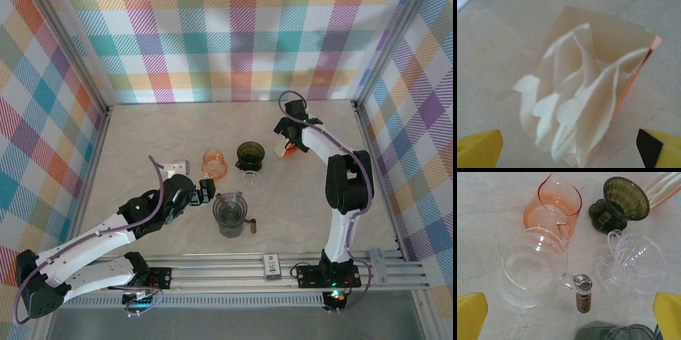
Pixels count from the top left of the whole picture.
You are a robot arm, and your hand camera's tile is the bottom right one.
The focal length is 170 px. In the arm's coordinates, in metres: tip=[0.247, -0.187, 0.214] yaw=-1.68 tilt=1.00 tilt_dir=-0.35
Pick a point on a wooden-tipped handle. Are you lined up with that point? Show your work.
Wooden-tipped handle: pixel (583, 297)
Going straight down, the gripper lands at: (524, 320)
Error right in the image ≈ 0.059 m
Error up in the image ≈ 0.022 m
Image right, in the arm's axes = (cos(yaw), sin(yaw)) = (cos(-1.68), sin(-1.68)) = (-0.109, -0.994)
Image up, in the arm's axes = (-sin(yaw), cos(yaw)) = (0.994, -0.109)
Move = error right × image right + error up × image up = 0.059 × (-0.109, -0.994) + 0.022 × (0.994, -0.109) = (0.015, -0.061) m
Goal = tip + move = (0.247, -0.187) + (0.015, -0.061) = (0.262, -0.248) m
Distance to move = √(0.015² + (-0.061)²) = 0.063 m
Lined up (within 0.02 m)? 0.063 ≥ 0.02, so no
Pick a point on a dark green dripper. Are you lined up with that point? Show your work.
Dark green dripper: pixel (625, 200)
Going straight down, the gripper lands at: (524, 320)
Error right in the image ≈ 0.185 m
Error up in the image ≈ 0.241 m
Image right, in the arm's axes = (cos(yaw), sin(yaw)) = (cos(-1.68), sin(-1.68)) = (-0.109, -0.994)
Image up, in the arm's axes = (-sin(yaw), cos(yaw)) = (0.994, -0.109)
Move = error right × image right + error up × image up = 0.185 × (-0.109, -0.994) + 0.241 × (0.994, -0.109) = (0.219, -0.210) m
Goal = tip + move = (0.247, -0.187) + (0.219, -0.210) = (0.466, -0.397) m
Distance to move = √(0.219² + (-0.210)²) = 0.303 m
Lined up (within 0.02 m)? 0.303 ≥ 0.02, so no
